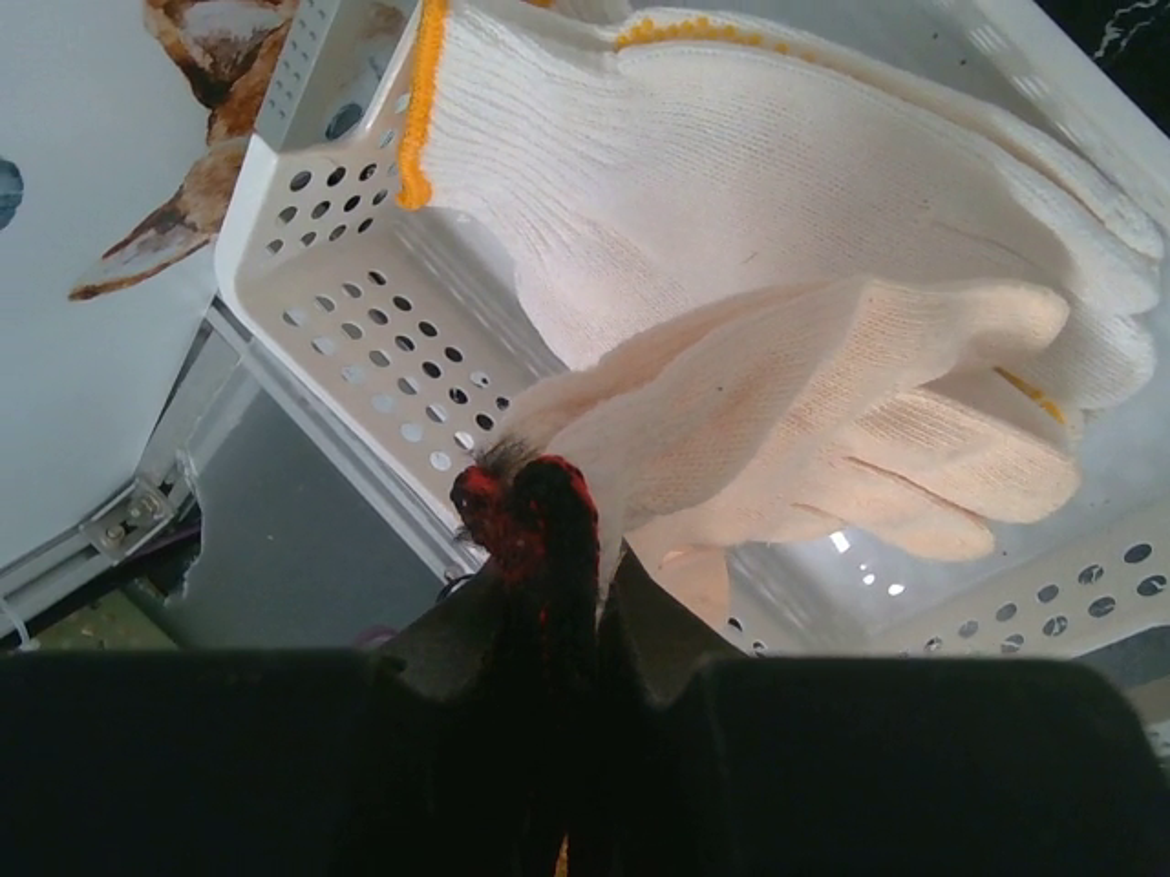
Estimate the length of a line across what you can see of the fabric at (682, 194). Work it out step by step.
Real span ~ 20.8 cm
Opposite edges: (400, 169), (1145, 235)
Span in the image = sqrt((1145 - 400)**2 + (235 - 169)**2) = 748 px
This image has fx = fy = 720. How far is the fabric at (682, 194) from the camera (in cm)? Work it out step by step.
Distance from the camera = focal length * real span / span in the image = 720 * 20.8 / 748 = 20.0 cm
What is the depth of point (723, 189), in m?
0.207
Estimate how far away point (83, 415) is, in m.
0.360
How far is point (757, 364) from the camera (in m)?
0.150
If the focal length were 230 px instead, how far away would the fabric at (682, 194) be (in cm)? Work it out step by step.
Distance from the camera = focal length * real span / span in the image = 230 * 20.8 / 748 = 6.4 cm
